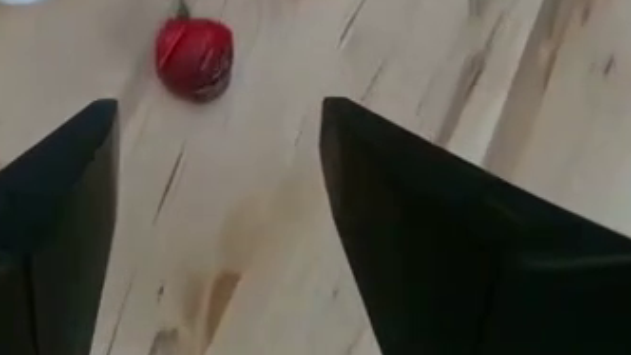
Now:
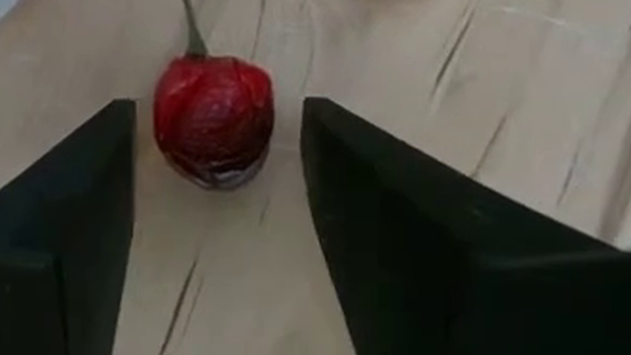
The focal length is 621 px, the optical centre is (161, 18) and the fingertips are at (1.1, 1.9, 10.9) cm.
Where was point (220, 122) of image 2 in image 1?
[198, 60]
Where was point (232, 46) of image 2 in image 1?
[207, 12]
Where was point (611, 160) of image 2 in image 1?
[449, 90]
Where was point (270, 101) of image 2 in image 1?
[232, 49]
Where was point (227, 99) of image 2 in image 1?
[203, 45]
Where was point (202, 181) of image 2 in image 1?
[186, 97]
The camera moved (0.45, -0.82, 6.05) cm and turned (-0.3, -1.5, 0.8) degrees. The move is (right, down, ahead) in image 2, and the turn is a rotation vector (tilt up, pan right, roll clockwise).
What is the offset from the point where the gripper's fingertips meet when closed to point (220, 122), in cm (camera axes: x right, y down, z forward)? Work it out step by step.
In image 1: (198, 60)
Lens distortion: small
With the camera's turn undone = (198, 60) rotated by (0.3, 1.5, -0.8) degrees = (215, 56)
Disparity in y = 56 - 122 = -66 px
Pixels from centre = 56 - 18 = 38 px
Depth = (focal length * move down - pixels from centre * move ahead) / disparity = (621 * (-0.82) - 38 * 6.05) / (-66) = (-509.22 - 229.9) / (-66) = -739.12 / (-66) = 11.2 cm
Right of the camera = (x - centre x) * depth / focal length = (220 - 161) * 11.2 / 621 = 1.1 cm
Down from the camera = (y - centre y) * depth / focal length = (122 - 18) * 11.2 / 621 = 1.9 cm
Offset = (right, down, depth) - fingertips = (1.1, 1.9, 11.2) - (1.1, 1.9, 10.9) = (0.0, 0.0, 0.3) cm
Between the fingers? yes
